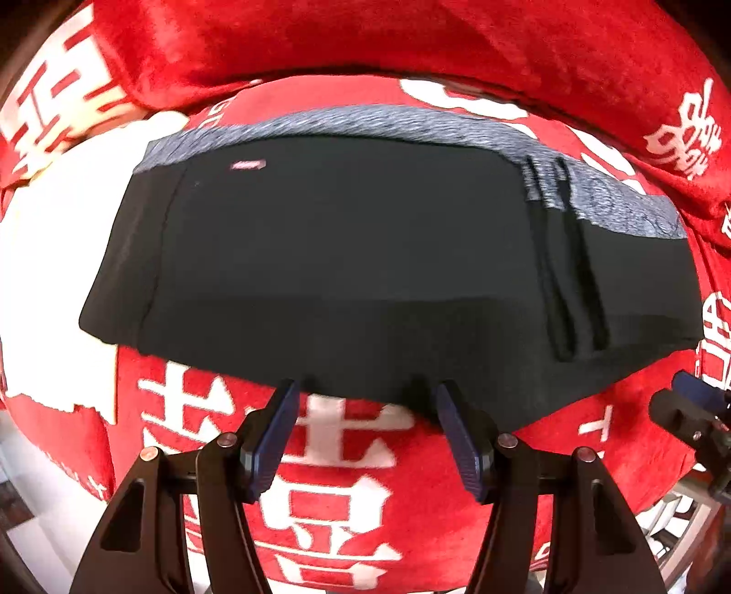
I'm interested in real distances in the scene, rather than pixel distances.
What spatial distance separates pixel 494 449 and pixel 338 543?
14.9 centimetres

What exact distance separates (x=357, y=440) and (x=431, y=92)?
11.30 inches

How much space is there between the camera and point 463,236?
0.156 meters

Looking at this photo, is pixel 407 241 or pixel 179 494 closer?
pixel 179 494

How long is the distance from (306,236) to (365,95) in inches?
6.06

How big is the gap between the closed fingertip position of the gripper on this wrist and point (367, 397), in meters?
0.014

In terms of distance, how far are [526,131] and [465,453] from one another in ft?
0.890

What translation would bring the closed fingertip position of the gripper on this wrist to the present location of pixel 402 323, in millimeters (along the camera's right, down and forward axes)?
(18, -28, 16)

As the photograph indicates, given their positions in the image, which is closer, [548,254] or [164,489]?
[164,489]

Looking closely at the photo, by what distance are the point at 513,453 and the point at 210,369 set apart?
0.495ft

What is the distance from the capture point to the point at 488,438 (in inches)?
3.06

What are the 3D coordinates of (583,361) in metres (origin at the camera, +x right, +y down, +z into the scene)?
(0.143, 0.034, 0.146)

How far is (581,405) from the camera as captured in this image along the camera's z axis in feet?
0.500

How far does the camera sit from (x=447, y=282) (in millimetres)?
151

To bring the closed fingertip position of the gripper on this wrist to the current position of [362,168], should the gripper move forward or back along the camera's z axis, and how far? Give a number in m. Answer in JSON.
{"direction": "forward", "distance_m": 0.030}

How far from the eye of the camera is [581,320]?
0.140m

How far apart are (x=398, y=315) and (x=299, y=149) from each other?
123 millimetres

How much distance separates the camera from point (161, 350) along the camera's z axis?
14.2 cm

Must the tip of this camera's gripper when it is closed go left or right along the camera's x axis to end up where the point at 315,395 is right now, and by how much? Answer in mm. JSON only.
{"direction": "left", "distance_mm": 27}

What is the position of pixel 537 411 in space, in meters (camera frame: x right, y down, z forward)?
(0.101, 0.060, 0.139)

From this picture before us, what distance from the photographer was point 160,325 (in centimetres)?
14.4

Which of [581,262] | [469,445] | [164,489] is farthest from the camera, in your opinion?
[581,262]

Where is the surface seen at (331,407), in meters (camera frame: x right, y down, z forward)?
(-0.020, 0.054, 0.151)

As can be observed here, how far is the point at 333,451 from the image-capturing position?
0.487 ft

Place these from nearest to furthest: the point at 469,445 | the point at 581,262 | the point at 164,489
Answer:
1. the point at 164,489
2. the point at 469,445
3. the point at 581,262

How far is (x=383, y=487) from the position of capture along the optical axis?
147 mm

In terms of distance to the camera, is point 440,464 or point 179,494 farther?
point 440,464
